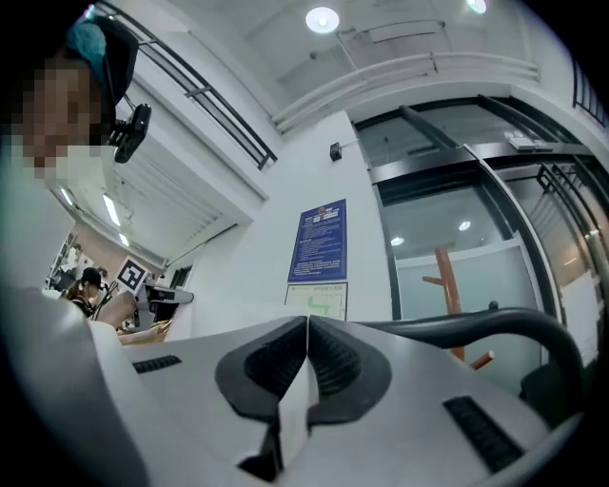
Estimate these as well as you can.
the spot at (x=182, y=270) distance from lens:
3553mm
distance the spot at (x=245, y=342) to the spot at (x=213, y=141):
1474mm
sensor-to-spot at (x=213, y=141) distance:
921mm
